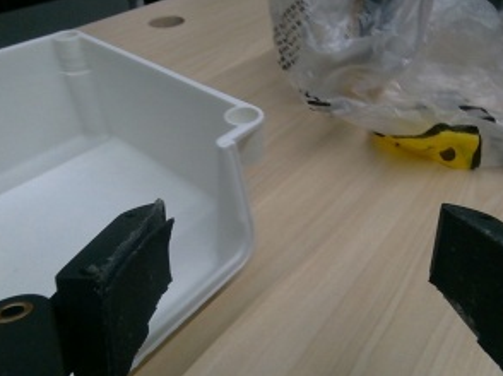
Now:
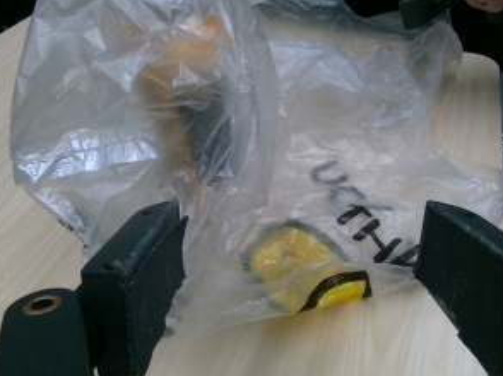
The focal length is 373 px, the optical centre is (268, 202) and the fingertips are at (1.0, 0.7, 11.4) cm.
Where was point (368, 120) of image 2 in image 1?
[496, 64]
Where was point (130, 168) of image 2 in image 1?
out of view
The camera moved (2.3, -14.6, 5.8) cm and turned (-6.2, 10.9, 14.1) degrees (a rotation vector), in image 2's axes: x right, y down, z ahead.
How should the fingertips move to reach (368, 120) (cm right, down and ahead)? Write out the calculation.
In image 1: (496, 64)
Lens distortion: small
Without the rotation = (496, 64) rotated by (6.2, -10.9, -14.1) degrees = (375, -12)
Shift in y = -12 - 120 = -132 px
Pixels from centre = -12 - 202 = -214 px
Depth = (focal length * move down - pixels from centre * move ahead) / shift = (373 * (-14.6) - (-214) * 5.8) / (-132) = (-5445.8 - (-1241.2)) / (-132) = -4204.6 / (-132) = 31.9 cm
Right of the camera = (x - centre x) * depth / focal length = (368 - 268) * 31.9 / 373 = 8.6 cm
Down from the camera = (y - centre y) * depth / focal length = (120 - 202) * 31.9 / 373 = -7.0 cm
From the fingertips = (right, down, depth) - fingertips = (8.6, -7.0, 31.9) - (1.0, 0.7, 11.4) = (7.6, -7.7, 20.5) cm
Is that point where the fingertips would close? no
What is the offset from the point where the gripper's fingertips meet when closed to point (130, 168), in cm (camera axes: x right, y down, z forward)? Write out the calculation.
In image 1: out of view, so can't triangulate
Depth by eye ≈ 14.3 cm
Right of the camera = (x - centre x) * depth / focal length = (130 - 268) * 14.3 / 373 = -5.3 cm
Down from the camera = (y - centre y) * depth / focal length = (168 - 202) * 14.3 / 373 = -1.3 cm
From the fingertips = (right, down, depth) - fingertips = (-5.3, -1.3, 14.3) - (1.0, 0.7, 11.4) = (-6.3, -2.0, 2.9) cm
Is that point where the fingertips would close? no
